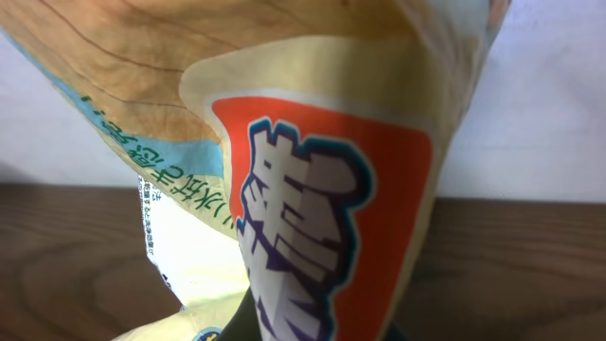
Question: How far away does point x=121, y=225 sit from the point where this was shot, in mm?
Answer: 311 millimetres, roughly.

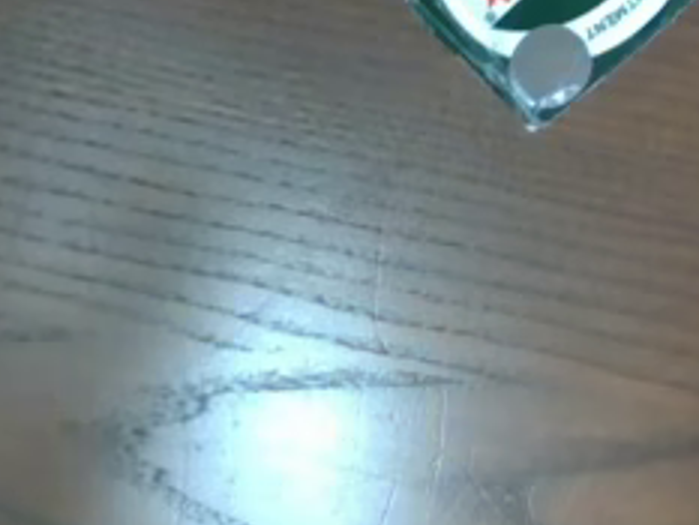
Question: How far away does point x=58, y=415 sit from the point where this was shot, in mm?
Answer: 272 millimetres, roughly.

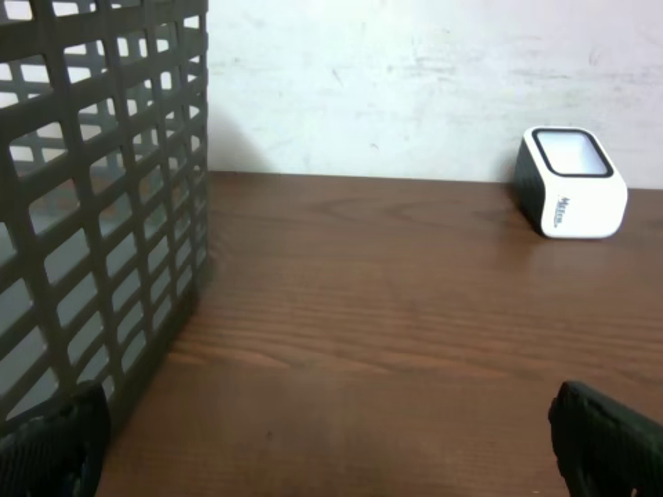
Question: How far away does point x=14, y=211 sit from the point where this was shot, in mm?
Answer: 155 millimetres, roughly.

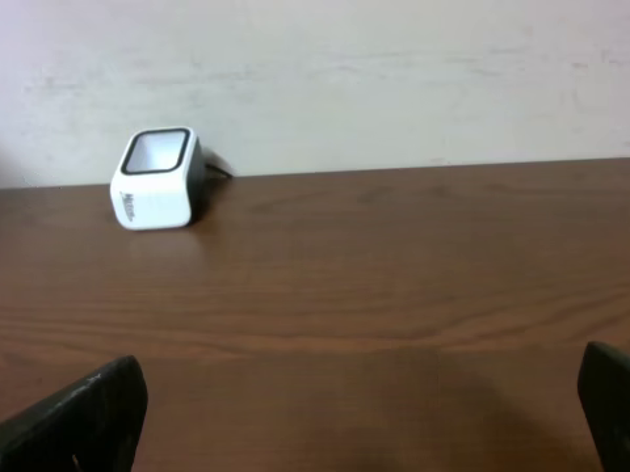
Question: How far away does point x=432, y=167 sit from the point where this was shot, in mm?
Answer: 595 millimetres, roughly.

